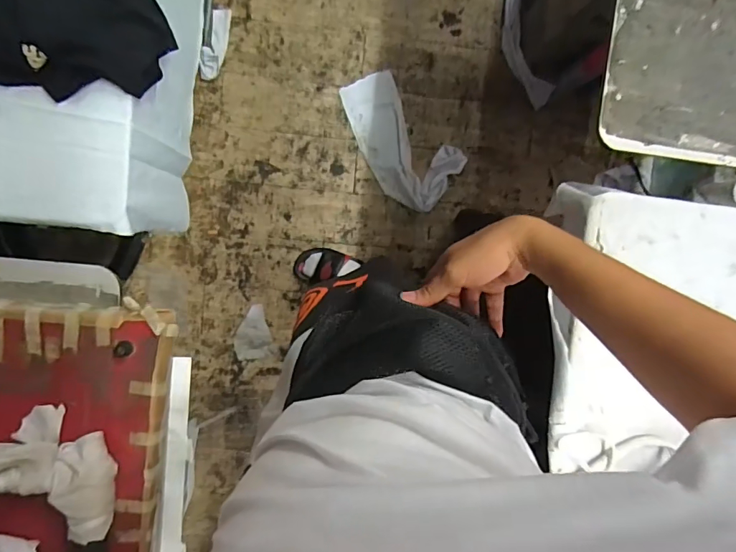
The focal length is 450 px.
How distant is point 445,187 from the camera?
4.325ft

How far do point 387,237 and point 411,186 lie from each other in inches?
6.44

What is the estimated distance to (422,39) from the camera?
1.303 metres

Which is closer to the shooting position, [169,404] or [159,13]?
[169,404]

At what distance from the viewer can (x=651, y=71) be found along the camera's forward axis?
0.554 metres

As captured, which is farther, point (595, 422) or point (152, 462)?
point (595, 422)

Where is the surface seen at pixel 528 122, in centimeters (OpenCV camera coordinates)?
(47.9, -46.0, 134.5)

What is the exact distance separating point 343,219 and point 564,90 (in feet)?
2.404

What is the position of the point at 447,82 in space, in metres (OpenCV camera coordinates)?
(0.230, -0.558, 1.293)

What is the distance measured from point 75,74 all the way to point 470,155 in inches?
40.86

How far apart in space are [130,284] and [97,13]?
0.905 meters

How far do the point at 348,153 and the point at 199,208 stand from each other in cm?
45.8

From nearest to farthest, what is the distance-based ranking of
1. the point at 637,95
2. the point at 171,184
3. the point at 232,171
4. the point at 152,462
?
1. the point at 152,462
2. the point at 637,95
3. the point at 171,184
4. the point at 232,171

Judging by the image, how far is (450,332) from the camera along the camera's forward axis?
0.382 metres

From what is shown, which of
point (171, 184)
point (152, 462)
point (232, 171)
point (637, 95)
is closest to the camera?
point (152, 462)

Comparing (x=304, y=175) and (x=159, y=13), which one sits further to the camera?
(x=304, y=175)

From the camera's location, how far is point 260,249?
131.3 centimetres

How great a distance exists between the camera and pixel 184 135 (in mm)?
704

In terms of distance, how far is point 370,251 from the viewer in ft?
4.371

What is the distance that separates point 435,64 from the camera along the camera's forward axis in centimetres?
132.1

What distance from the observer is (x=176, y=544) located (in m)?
0.460

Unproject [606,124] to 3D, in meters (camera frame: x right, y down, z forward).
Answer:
(0.297, -0.189, 0.560)

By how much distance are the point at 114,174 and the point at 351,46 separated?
94.3 centimetres
